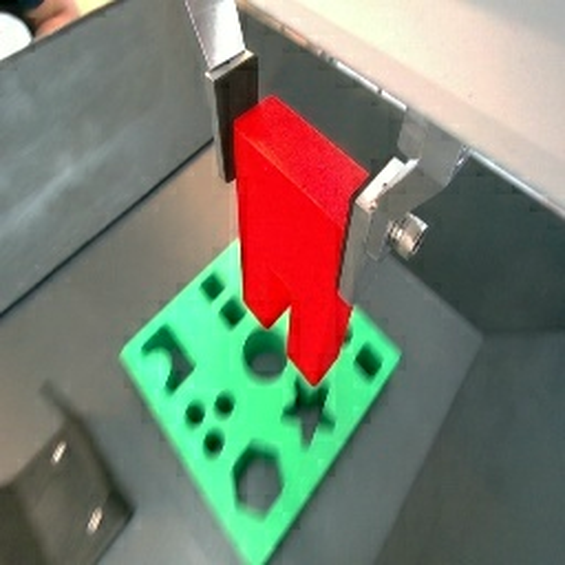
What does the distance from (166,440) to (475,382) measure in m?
0.38

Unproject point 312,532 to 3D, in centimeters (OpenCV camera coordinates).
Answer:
(3.8, 19.9, 36.1)

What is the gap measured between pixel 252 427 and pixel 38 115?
448mm

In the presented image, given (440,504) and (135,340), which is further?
(135,340)

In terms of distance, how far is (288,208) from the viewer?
0.452 feet

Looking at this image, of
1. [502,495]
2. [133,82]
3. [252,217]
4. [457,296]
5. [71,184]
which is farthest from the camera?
[133,82]

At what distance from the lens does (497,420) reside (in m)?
0.37

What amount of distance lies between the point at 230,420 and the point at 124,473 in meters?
0.14

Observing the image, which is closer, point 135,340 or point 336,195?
point 336,195

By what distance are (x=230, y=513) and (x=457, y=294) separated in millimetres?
354

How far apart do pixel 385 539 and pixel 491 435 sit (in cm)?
13.9

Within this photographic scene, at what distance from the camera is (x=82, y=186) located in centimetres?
51.3

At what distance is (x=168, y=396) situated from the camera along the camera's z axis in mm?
372

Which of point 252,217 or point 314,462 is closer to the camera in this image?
point 252,217

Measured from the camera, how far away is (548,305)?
387 millimetres

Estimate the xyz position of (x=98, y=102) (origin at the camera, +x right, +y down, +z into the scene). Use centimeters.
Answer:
(-27.4, -20.8, 52.5)

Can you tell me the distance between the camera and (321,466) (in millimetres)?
342

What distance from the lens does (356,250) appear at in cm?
11.6

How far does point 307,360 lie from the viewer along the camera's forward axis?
0.616 ft

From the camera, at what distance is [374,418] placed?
41.3 cm

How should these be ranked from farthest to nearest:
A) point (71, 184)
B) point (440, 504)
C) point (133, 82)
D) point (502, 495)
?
point (133, 82) → point (71, 184) → point (440, 504) → point (502, 495)

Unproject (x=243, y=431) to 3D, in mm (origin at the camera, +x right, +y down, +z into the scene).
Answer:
(-33, 116, 356)

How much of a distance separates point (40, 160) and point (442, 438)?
0.60m
